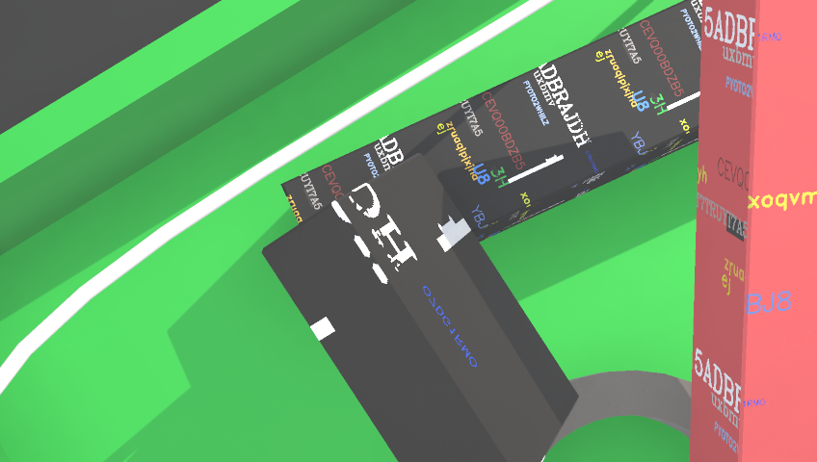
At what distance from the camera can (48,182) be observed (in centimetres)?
41.4

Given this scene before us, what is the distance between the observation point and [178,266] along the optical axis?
17.97 inches

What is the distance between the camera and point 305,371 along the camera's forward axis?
452 millimetres

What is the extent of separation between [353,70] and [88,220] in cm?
10.7

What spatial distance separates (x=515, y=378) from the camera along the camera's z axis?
0.37 m

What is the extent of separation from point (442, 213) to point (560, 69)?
0.215ft

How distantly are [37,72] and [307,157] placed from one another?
0.10 m

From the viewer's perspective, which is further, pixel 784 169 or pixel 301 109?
pixel 301 109

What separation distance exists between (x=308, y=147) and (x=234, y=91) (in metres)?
0.11

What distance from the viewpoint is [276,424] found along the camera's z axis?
45.0 cm

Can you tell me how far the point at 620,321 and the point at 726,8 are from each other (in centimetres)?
14.3

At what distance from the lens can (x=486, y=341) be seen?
370 mm

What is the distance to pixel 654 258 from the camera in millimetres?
456

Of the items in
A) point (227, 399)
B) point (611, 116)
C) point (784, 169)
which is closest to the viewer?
point (784, 169)

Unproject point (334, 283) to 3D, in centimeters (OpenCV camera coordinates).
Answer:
(-1.9, 1.4, 34.5)

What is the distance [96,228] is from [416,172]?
0.13 m

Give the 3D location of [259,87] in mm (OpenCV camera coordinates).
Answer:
(-51, -50, 453)

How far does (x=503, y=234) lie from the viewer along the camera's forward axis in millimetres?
457

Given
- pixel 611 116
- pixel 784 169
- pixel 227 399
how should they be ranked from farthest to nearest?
1. pixel 227 399
2. pixel 611 116
3. pixel 784 169

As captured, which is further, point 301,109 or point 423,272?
point 301,109

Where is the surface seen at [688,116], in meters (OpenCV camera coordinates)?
(0.089, -0.036, 0.416)

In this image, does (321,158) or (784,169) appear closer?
(784,169)

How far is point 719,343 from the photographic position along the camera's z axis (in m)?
0.37
